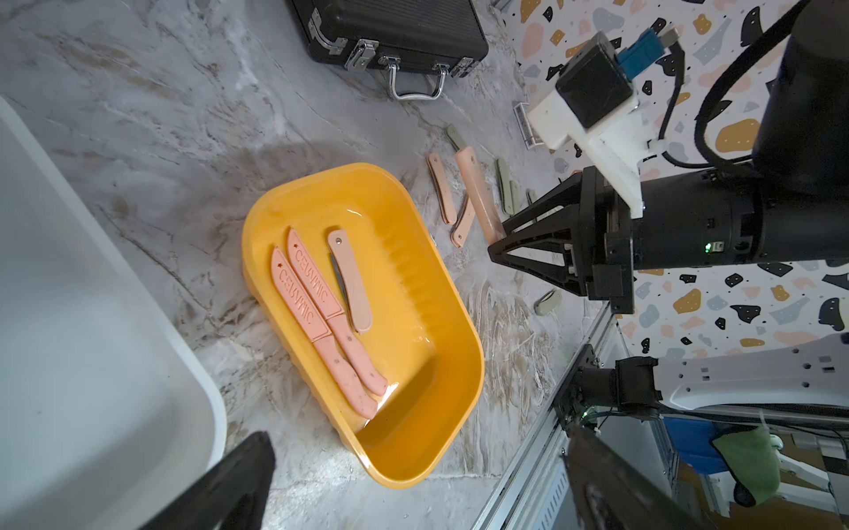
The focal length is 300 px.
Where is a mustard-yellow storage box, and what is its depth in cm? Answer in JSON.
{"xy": [413, 366], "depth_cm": 33.2}
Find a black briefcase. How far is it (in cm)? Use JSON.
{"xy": [390, 32], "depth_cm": 32.5}
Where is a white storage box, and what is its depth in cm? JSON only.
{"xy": [69, 321], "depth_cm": 18.0}
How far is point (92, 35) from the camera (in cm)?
21.1
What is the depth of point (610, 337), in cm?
73.0
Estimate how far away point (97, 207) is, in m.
0.198
